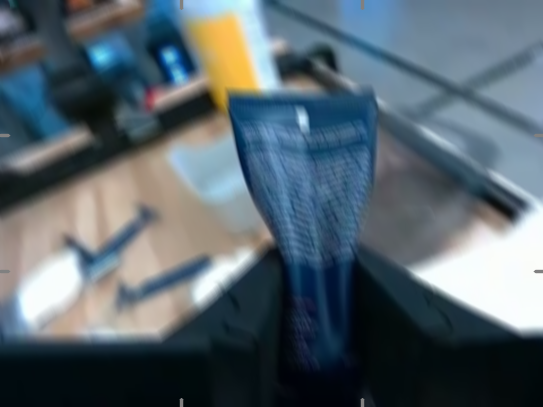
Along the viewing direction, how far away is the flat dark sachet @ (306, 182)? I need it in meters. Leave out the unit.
0.092
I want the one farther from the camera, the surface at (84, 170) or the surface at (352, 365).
surface at (84, 170)
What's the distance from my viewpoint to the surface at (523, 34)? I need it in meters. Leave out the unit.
2.184
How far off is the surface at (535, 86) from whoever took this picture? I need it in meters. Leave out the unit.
1.812
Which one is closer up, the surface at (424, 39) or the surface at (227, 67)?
surface at (227, 67)
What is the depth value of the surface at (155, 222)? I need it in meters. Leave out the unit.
0.514
